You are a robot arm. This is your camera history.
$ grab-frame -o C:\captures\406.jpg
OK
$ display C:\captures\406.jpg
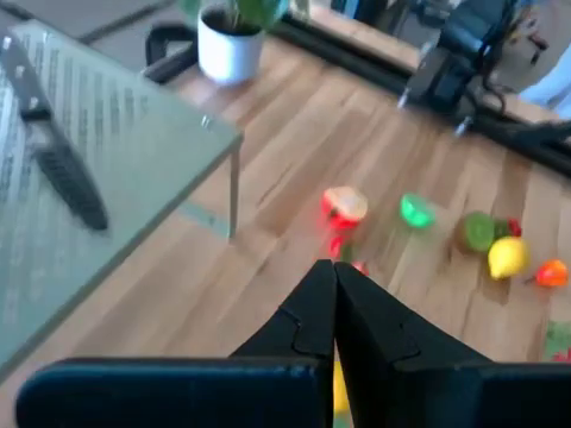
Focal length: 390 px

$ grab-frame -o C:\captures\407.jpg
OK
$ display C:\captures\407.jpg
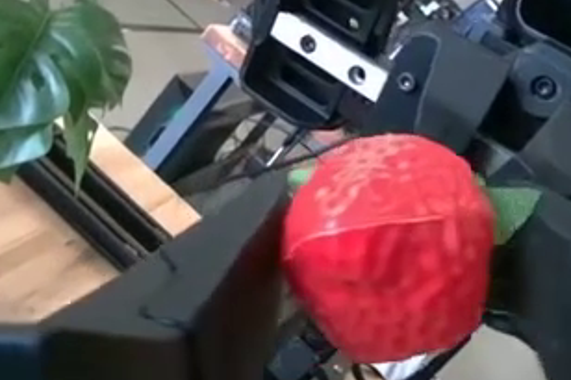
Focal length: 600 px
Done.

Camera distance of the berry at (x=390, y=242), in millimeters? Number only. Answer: 90
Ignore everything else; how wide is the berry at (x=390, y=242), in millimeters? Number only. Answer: 34
